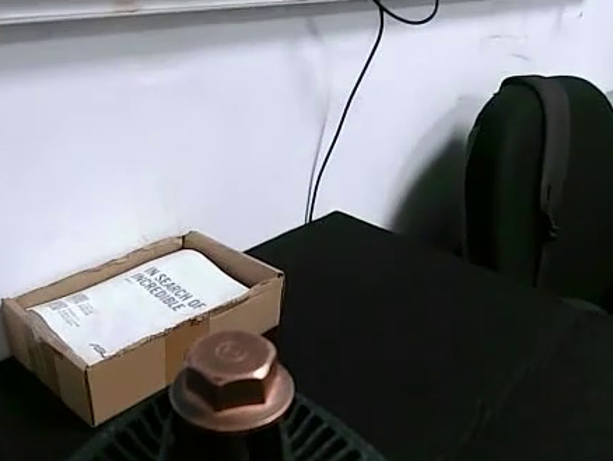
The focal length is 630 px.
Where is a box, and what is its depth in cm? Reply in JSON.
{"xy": [102, 390], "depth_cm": 39.8}
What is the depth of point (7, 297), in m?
0.44
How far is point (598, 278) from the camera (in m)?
0.99
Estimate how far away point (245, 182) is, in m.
0.60
